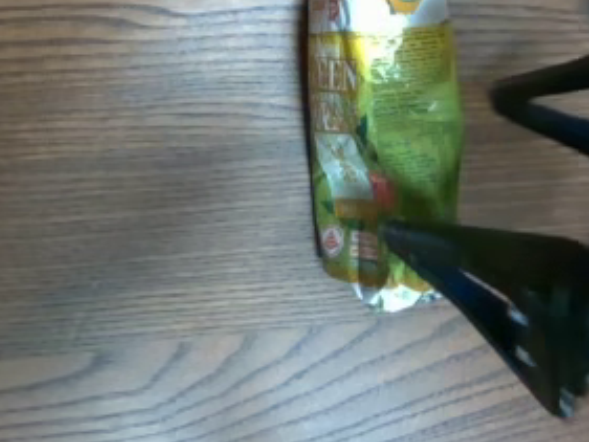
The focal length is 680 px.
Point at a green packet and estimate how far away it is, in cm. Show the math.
Location: (384, 105)
Opposite edges: (309, 133), (461, 125)
Apparent span = sqrt((461 - 309)**2 + (133 - 125)**2) = 152 px
True span ~ 6.3 cm
Distance from the camera = focal length * true span / apparent span = 680 * 6.3 / 152 = 28.2 cm
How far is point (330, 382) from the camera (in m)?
0.325
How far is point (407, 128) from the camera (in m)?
0.260
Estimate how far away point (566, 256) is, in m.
0.196
